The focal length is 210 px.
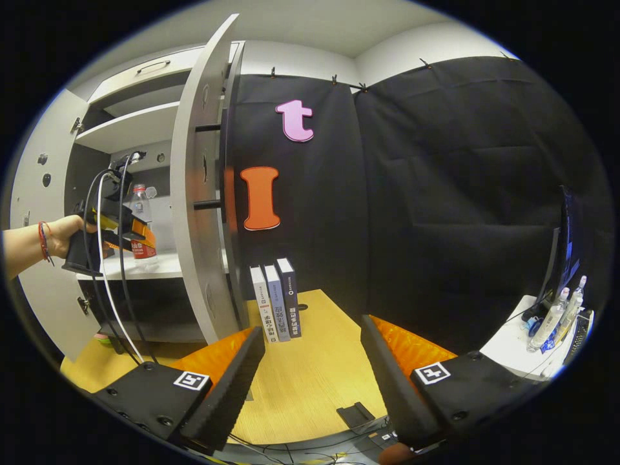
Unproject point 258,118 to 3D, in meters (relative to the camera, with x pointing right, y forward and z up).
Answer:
(-0.252, 0.852, 0.642)

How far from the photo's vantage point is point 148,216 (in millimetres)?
394

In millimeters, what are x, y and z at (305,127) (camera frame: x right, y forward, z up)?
(-19, 949, 622)

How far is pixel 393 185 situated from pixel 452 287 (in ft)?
2.06

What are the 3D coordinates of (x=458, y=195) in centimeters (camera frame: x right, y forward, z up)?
(62.8, 69.0, 18.1)

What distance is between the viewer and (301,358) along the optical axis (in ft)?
1.72

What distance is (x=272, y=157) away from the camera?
90.8cm

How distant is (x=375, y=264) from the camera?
1090 mm

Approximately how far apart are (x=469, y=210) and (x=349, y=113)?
887 mm

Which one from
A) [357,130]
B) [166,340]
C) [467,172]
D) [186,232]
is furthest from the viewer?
[357,130]

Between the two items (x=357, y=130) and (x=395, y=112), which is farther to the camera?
(x=357, y=130)

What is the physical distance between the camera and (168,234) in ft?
2.09

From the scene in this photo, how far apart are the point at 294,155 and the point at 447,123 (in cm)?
76.5

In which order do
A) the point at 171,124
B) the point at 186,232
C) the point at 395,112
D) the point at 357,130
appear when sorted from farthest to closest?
the point at 357,130, the point at 395,112, the point at 171,124, the point at 186,232

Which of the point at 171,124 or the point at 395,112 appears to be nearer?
the point at 171,124

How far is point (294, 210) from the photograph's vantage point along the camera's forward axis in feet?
3.21

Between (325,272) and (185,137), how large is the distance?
39.77 inches

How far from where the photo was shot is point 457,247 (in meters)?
0.71

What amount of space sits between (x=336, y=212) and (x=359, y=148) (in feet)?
1.47

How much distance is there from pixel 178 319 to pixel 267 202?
66.0 centimetres

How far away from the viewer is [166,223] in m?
0.63

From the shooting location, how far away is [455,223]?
0.71 meters

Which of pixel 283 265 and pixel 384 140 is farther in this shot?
pixel 384 140
